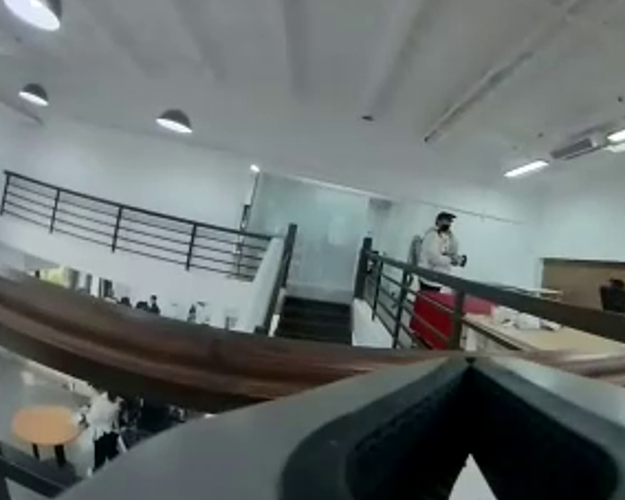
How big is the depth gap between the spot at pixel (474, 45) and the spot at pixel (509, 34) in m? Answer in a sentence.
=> The range offset of the spot at pixel (474, 45) beyond the spot at pixel (509, 34) is 0.42 m.
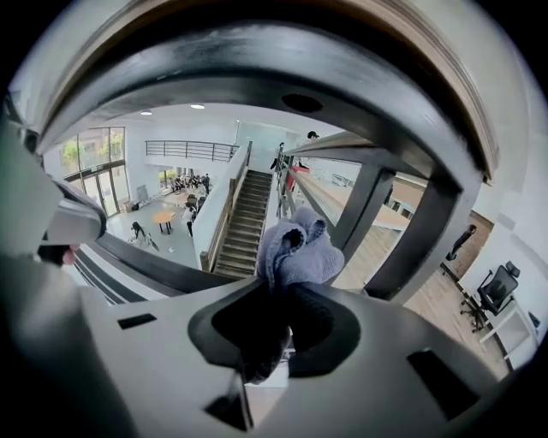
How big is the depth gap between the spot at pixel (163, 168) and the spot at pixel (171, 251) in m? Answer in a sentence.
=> The range offset of the spot at pixel (163, 168) beyond the spot at pixel (171, 251) is 3.23 m.
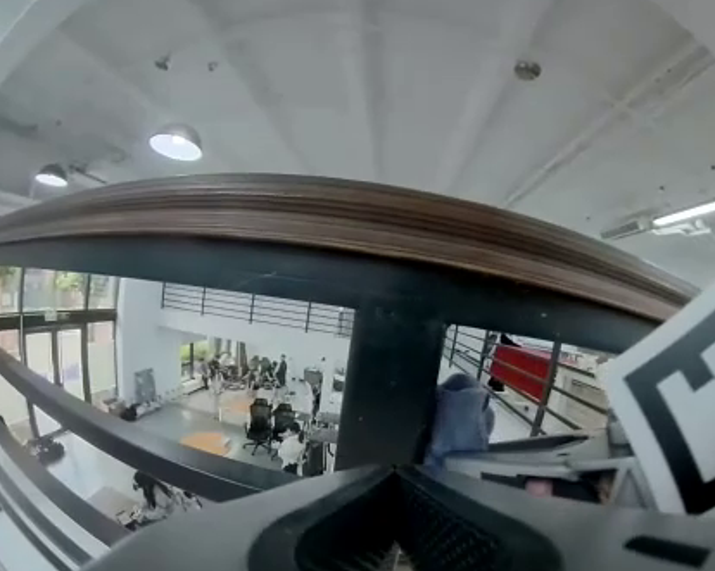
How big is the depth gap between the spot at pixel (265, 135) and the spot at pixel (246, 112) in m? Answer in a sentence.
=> The range offset of the spot at pixel (265, 135) beyond the spot at pixel (246, 112) is 0.61 m.
